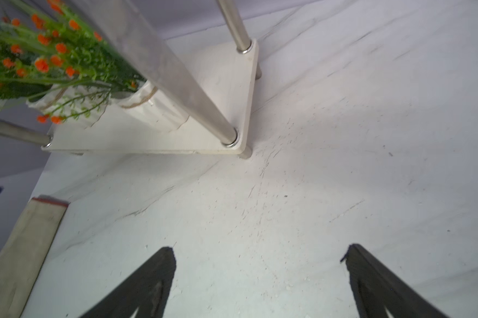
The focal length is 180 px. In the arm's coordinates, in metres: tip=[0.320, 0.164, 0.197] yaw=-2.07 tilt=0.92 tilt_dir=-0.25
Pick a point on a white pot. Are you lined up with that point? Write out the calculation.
White pot: pixel (150, 106)
Going straight down, the gripper lands at: (300, 245)
Offset right in the image ~ -0.177 m
Offset up in the image ~ 0.163 m
Image right, in the arm's axes = (cos(yaw), sin(yaw)) = (cos(-2.07), sin(-2.07)) = (-0.479, -0.878)
Image up, in the arm's axes = (-sin(yaw), cos(yaw)) = (0.878, -0.479)
Move = offset right * image right + offset up * image up = -0.177 * (-0.479, -0.878) + 0.163 * (0.878, -0.479) = (0.228, 0.077) m
New position = tip + move = (0.320, 0.164) + (0.228, 0.077) = (0.548, 0.241) m
Distance to move = sqrt(0.228**2 + 0.077**2) = 0.241 m
Lined up (within 0.02 m)? 0.241 >= 0.02, so no
